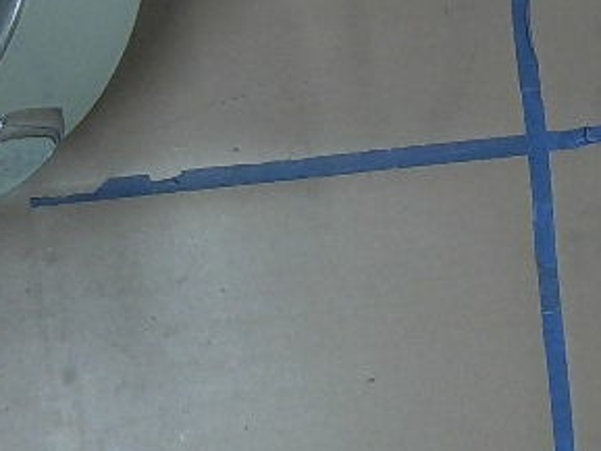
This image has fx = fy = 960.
depth reading for the point at (x=125, y=306): 49.8 centimeters
farther item, the point at (x=527, y=381) vs the point at (x=23, y=107): The point at (x=527, y=381)
the point at (x=11, y=136) z distance from camera: 39.8 centimeters
3D dist the point at (x=125, y=306) to the point at (x=42, y=437): 8.0 centimeters
the point at (x=231, y=50) distance to camera: 47.2 centimeters
